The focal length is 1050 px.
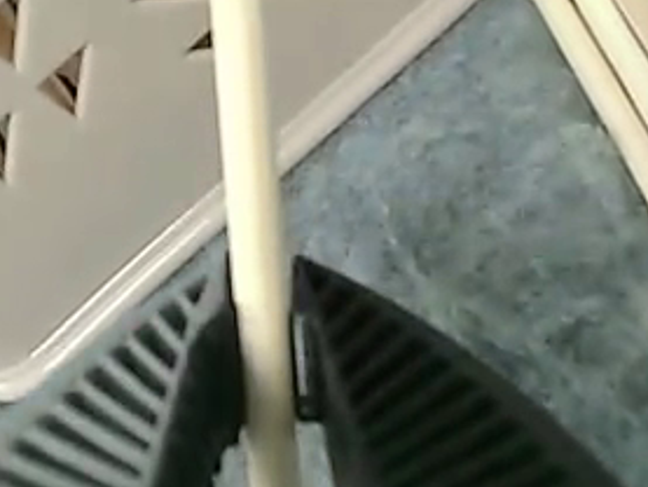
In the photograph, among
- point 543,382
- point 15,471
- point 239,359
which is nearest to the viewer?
point 15,471

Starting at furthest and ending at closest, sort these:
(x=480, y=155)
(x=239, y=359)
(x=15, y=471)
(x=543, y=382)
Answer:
(x=480, y=155)
(x=543, y=382)
(x=239, y=359)
(x=15, y=471)

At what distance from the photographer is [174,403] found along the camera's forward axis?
101 millimetres

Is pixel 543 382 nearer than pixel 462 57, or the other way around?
pixel 543 382

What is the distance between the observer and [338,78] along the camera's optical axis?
0.651 ft

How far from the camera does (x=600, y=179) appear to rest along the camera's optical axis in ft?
0.58

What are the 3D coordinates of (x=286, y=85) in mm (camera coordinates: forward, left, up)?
(192, 7, 29)

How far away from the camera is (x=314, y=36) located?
0.19m

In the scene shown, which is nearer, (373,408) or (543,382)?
(373,408)

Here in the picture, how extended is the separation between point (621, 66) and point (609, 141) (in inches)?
0.52

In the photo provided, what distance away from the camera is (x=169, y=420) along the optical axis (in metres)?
0.10

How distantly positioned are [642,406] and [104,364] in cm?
8.8

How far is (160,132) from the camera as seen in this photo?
18.2cm

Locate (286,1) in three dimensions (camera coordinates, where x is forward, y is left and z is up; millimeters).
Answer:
(179, 7, 42)

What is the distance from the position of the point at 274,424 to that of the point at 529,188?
0.269 ft

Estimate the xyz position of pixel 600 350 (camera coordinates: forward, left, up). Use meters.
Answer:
(0.166, -0.043, -0.016)

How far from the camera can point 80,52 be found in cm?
16.2

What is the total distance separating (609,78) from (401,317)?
88mm

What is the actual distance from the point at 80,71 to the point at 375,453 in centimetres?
9.4

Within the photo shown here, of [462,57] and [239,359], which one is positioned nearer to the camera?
[239,359]

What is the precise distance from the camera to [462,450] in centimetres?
9.2

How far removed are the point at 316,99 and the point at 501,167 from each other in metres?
0.04

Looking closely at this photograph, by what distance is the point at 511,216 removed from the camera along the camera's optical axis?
183 millimetres
